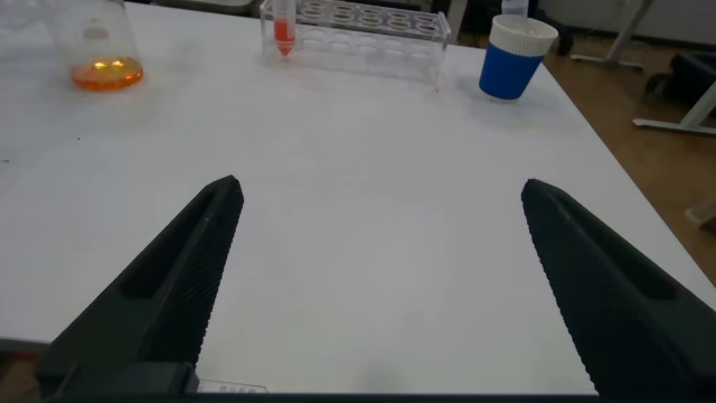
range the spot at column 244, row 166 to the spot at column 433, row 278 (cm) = 19.9
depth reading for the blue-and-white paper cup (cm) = 43.2
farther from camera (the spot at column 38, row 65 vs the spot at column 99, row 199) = spot at column 38, row 65
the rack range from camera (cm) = 48.6
